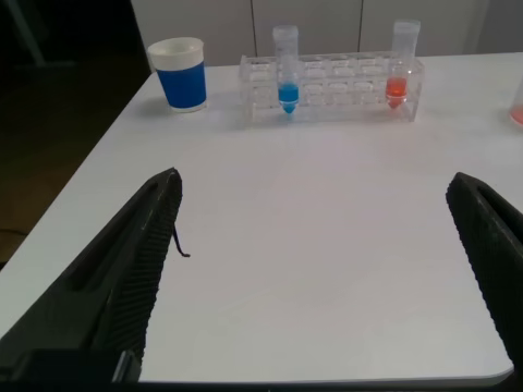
- Planning a pinch grasp: is the blue-and-white paper cup at (174, 52) narrower than the 1.7 inches finger gap?
A. No
B. Yes
- A.
- Need the blue-and-white paper cup at (174, 52)'s length.
A. 1.9 inches
B. 0.9 inches
C. 8.9 inches
D. 4.2 inches
- D.
